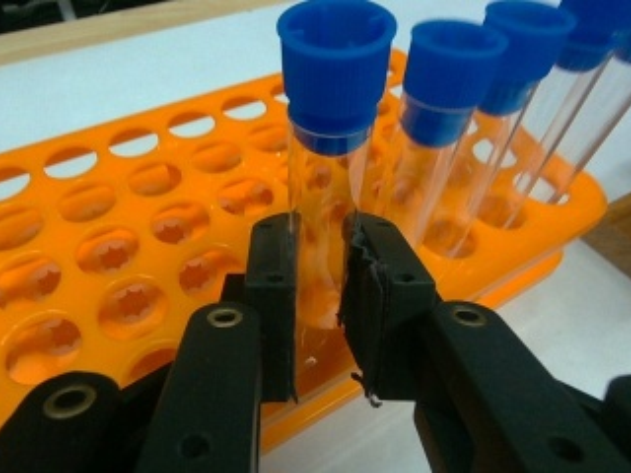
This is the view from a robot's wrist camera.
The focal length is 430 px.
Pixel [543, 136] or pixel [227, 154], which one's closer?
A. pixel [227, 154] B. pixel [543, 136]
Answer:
B
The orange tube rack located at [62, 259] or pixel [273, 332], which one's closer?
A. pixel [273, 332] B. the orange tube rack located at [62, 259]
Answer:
A
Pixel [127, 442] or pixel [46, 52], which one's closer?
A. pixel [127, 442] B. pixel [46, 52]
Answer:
A
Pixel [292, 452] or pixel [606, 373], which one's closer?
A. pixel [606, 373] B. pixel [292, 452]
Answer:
B
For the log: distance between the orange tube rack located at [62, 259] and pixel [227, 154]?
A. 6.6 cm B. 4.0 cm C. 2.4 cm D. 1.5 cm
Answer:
A
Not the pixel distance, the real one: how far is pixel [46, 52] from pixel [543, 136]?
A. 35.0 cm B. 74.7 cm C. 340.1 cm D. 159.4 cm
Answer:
A
